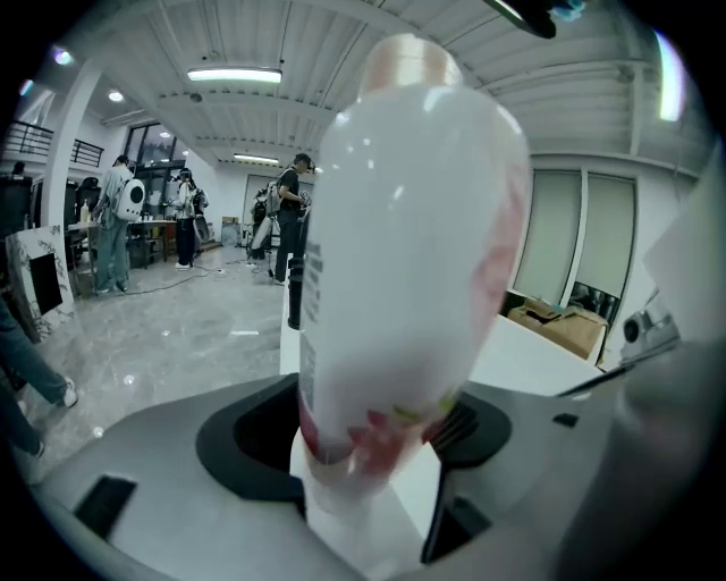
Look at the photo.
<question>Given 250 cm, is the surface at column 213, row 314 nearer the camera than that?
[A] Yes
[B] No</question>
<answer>[A] Yes</answer>
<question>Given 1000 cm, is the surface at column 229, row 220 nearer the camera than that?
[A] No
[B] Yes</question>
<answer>[B] Yes</answer>
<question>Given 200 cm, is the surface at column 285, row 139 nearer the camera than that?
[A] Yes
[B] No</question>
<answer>[B] No</answer>
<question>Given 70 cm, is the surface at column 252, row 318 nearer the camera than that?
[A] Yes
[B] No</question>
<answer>[B] No</answer>
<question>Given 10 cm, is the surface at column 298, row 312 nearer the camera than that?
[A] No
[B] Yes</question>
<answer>[A] No</answer>
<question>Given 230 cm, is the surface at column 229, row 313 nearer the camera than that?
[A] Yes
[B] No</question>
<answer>[A] Yes</answer>
